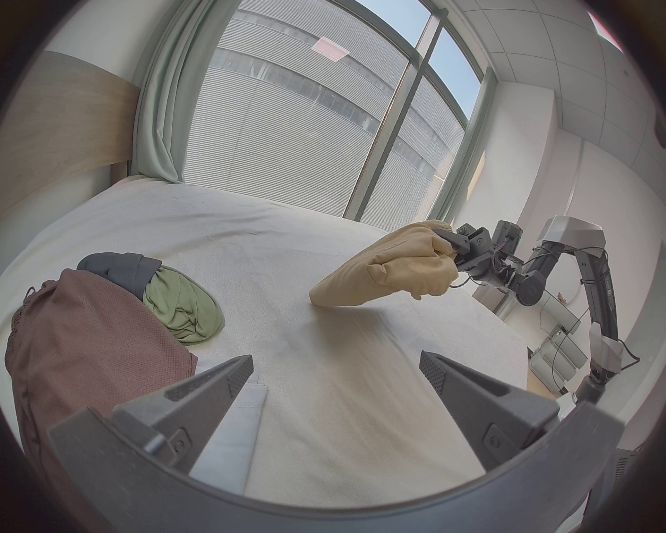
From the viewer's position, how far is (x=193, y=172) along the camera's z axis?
82.3cm

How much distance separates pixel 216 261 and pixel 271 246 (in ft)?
0.608

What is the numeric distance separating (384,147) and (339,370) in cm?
151.8

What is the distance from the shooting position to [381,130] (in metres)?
1.229

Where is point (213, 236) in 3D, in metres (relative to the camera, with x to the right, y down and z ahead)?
(-0.324, -0.084, 0.429)

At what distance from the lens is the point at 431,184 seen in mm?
1688

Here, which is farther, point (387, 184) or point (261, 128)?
point (387, 184)

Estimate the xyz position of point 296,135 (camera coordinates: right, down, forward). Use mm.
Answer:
(-241, -871, 1014)

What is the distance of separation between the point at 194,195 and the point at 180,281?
2.142ft

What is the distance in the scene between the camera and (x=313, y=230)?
809mm

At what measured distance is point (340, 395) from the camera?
0.729 ft

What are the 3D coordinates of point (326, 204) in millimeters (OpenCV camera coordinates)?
(-48, -510, 1425)

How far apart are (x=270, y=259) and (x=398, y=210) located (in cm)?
158.1

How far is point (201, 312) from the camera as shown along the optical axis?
0.215m

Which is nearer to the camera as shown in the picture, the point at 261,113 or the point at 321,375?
the point at 321,375

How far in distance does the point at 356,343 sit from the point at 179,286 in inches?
12.45

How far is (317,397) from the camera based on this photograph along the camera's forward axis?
20.9 cm

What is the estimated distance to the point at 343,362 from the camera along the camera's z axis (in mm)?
274

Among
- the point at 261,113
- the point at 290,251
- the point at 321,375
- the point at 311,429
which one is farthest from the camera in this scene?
the point at 261,113

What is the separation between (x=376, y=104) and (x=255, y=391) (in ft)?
5.787

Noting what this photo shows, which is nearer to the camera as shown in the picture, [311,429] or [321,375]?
[311,429]

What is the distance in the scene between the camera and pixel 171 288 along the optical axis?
20.8cm

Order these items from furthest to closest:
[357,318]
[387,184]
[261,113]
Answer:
[387,184]
[261,113]
[357,318]
